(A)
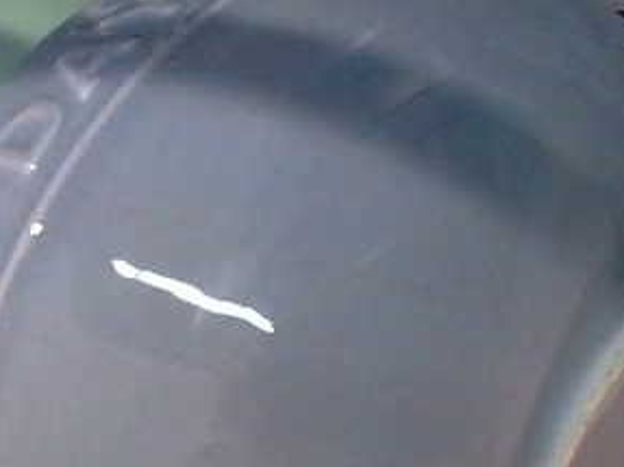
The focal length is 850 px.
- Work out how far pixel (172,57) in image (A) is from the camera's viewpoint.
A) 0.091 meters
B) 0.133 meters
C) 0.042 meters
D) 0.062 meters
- A
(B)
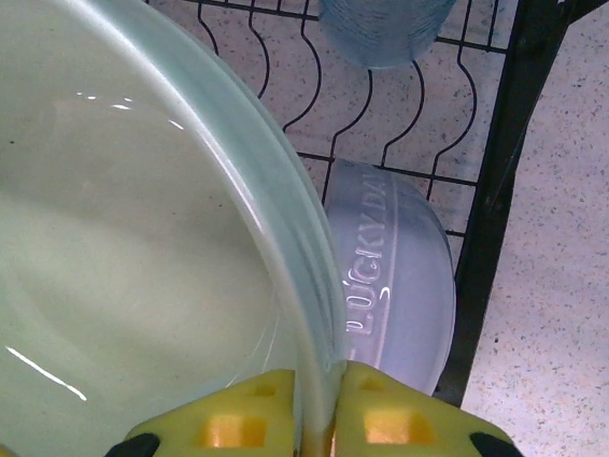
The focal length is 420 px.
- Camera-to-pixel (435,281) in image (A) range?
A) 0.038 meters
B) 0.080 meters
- B
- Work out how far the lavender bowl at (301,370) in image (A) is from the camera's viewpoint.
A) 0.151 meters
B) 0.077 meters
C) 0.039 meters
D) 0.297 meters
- B
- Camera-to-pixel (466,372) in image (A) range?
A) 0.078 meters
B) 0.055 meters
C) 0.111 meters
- A
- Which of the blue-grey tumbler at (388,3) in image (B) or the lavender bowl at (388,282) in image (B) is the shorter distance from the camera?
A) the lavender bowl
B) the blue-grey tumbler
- A
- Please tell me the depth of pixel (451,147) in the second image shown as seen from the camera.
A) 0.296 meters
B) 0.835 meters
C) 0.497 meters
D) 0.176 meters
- A
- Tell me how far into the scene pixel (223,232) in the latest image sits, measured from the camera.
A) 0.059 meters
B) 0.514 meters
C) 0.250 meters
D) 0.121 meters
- D
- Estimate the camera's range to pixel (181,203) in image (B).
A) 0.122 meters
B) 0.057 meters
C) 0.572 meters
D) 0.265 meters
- A
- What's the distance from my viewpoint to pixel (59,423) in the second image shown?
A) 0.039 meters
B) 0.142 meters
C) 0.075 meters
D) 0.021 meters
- B
